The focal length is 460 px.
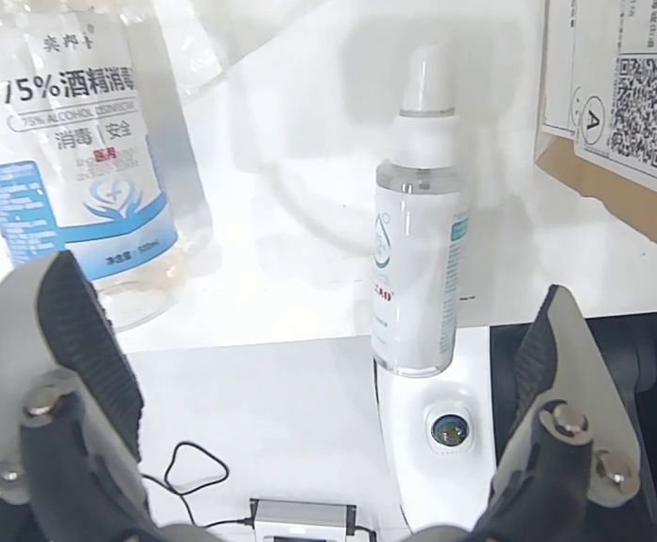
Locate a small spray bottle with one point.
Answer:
(417, 256)

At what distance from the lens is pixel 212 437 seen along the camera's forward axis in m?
1.106

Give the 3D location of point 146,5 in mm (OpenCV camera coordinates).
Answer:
(-75, -110, 179)

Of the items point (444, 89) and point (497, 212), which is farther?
point (497, 212)

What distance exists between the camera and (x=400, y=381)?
60.6 cm

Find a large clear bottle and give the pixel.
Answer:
[58,76]

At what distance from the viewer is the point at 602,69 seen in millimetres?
134

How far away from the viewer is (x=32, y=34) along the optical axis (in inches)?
5.33

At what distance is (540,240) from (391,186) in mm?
87

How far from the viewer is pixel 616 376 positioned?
0.678 meters

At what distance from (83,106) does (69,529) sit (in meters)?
0.136

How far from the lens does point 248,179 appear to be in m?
0.211

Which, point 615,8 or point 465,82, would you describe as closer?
point 615,8

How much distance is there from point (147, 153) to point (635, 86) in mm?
165

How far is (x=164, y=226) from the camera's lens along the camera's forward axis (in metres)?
0.186

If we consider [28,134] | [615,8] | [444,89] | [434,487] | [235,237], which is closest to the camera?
[615,8]

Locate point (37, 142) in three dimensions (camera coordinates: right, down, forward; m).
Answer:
(-0.098, -0.043, 0.146)

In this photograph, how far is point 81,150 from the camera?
0.498 ft

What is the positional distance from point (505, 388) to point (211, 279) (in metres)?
0.493
